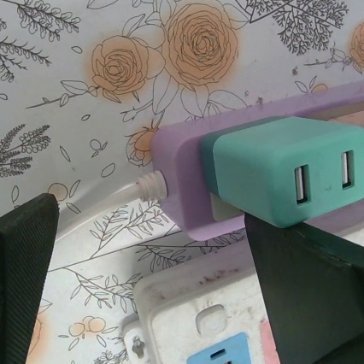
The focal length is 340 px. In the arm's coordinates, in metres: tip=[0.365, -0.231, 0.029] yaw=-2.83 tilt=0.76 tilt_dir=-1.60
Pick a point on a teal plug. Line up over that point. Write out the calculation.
Teal plug: pixel (286, 170)
Spot straight below the gripper: (142, 194)
Offset right in the image ≈ 0.024 m
Offset up in the image ≈ 0.024 m
Image right, in the arm's axes = (cos(yaw), sin(yaw)) = (cos(-2.83), sin(-2.83)) = (-0.952, -0.307)
Image up, in the arm's axes = (-sin(yaw), cos(yaw)) = (0.307, -0.952)
Move = offset right · image right + offset up · image up = 0.024 · (-0.952, -0.307) + 0.024 · (0.307, -0.952) = (-0.015, -0.030) m
Goal = tip + move = (0.365, -0.231) + (-0.015, -0.030) = (0.350, -0.261) m
Distance to move = √((-0.015)² + (-0.030)²) = 0.034 m
Lined up before moving (within 0.02 m)? 0.034 ≥ 0.02, so no
